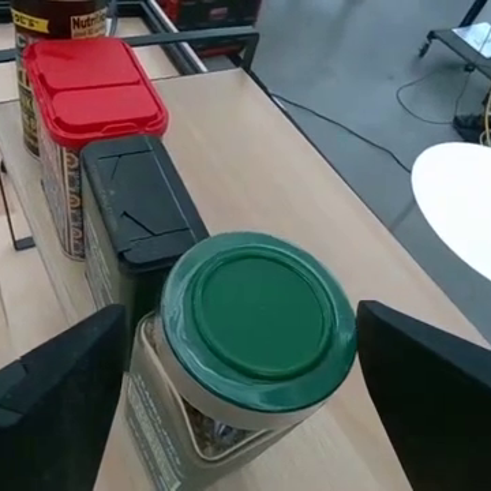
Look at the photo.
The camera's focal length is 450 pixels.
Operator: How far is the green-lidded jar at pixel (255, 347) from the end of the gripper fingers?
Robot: It measures 0.6 inches.
